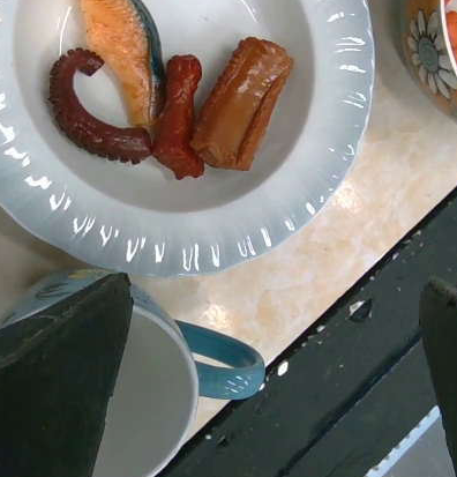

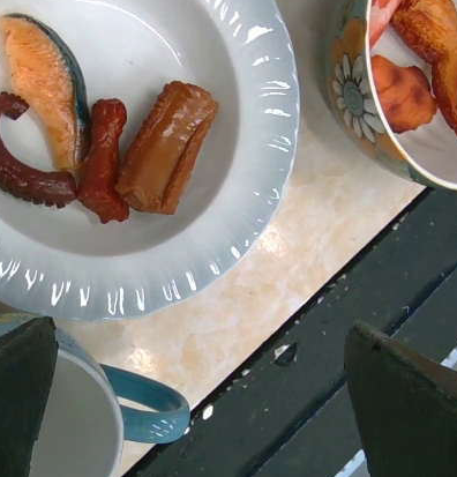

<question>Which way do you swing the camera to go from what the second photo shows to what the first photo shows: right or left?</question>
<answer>left</answer>
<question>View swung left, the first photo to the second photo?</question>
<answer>no</answer>
